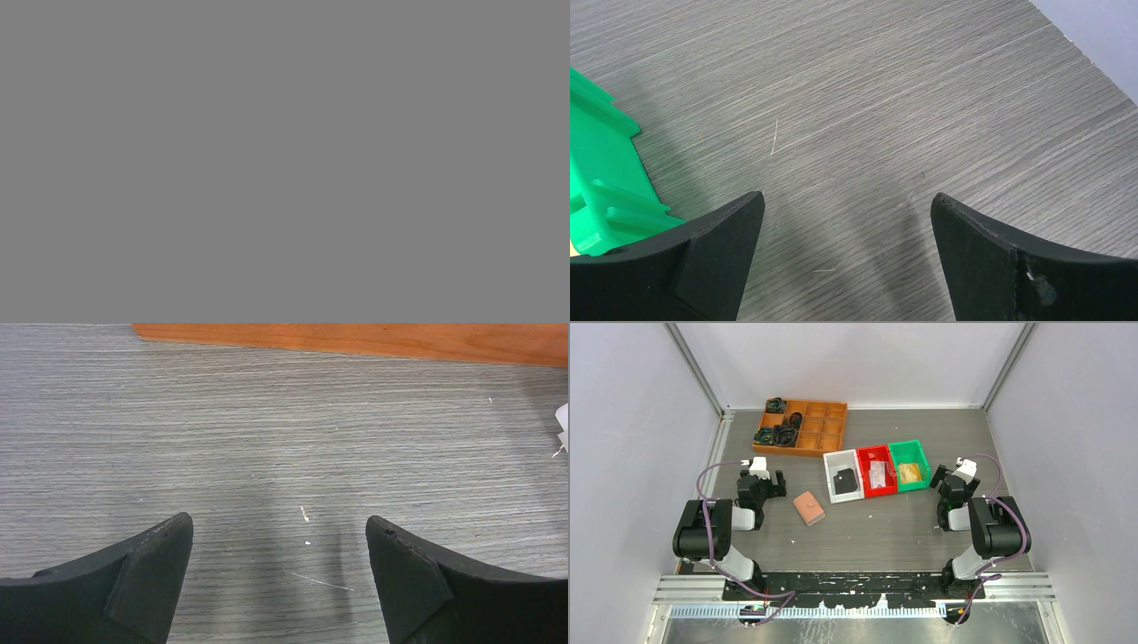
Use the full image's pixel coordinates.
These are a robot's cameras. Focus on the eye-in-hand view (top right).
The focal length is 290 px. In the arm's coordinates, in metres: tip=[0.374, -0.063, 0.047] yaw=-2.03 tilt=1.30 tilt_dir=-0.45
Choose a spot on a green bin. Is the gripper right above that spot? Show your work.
Green bin: at (596, 180)
Going straight down, the gripper lands at: (848, 215)
Gap right in the image ≈ -0.098 m
Gap up in the image ≈ -0.004 m
Image right, in the arm's axes = (cos(yaw), sin(yaw)) = (cos(-2.03), sin(-2.03)) = (-0.443, -0.896)
Image up, in the arm's axes = (-sin(yaw), cos(yaw)) = (0.896, -0.443)
Move = gap right * image right + gap up * image up = -0.098 * (-0.443, -0.896) + (-0.004) * (0.896, -0.443) = (0.040, 0.090) m
New position = tip + move = (0.374, -0.063) + (0.040, 0.090) = (0.414, 0.027) m
Length of the move = sqrt(0.040^2 + 0.090^2) = 0.098 m
Lined up (within 0.02 m)? 0.098 >= 0.02, so no
